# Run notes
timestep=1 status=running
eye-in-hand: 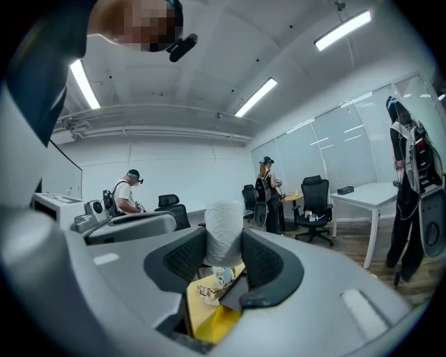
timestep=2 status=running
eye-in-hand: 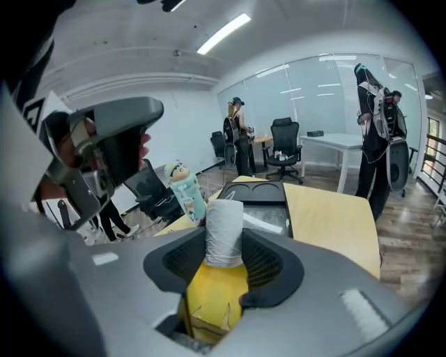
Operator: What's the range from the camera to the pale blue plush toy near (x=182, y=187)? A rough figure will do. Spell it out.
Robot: twenty-four centimetres
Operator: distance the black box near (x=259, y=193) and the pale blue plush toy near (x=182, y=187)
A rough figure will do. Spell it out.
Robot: twenty centimetres
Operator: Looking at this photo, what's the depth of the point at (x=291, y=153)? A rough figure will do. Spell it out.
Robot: one hundred sixty-two centimetres
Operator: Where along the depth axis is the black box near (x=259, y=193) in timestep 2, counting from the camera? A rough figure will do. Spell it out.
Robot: twenty-seven centimetres
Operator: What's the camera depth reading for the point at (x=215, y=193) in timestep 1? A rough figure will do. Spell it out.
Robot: two hundred eighty-six centimetres
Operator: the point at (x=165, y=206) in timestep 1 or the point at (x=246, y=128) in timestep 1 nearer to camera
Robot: the point at (x=165, y=206) in timestep 1
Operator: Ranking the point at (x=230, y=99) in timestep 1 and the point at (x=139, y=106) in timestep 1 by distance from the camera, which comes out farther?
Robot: the point at (x=230, y=99) in timestep 1
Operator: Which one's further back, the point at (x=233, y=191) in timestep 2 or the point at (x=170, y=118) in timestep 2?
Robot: the point at (x=170, y=118) in timestep 2
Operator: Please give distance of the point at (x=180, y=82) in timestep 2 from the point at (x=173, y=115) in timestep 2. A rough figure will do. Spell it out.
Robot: one hundred one centimetres
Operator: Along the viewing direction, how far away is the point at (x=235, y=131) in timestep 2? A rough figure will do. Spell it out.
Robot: one hundred fifty-three centimetres
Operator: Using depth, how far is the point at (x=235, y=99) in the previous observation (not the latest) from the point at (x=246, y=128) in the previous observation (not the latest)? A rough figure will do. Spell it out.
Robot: one hundred twenty-three centimetres
